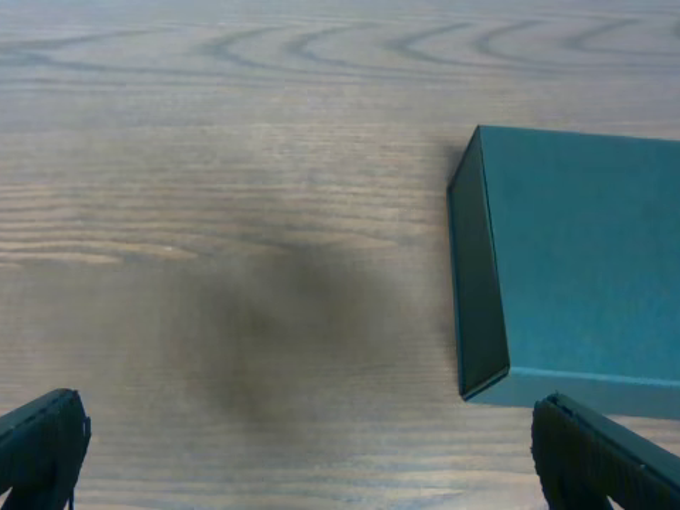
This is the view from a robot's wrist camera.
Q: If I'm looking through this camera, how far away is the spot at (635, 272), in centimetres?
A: The camera is 28.4cm from the spot at (635, 272).
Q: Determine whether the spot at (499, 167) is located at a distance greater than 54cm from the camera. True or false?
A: False.
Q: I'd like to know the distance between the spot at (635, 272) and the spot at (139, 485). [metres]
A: About 0.329m apart.
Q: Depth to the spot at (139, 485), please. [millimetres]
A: 278mm or so.
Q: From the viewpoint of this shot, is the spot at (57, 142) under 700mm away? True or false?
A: True.
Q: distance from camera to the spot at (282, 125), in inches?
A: Looks like 17.0in.
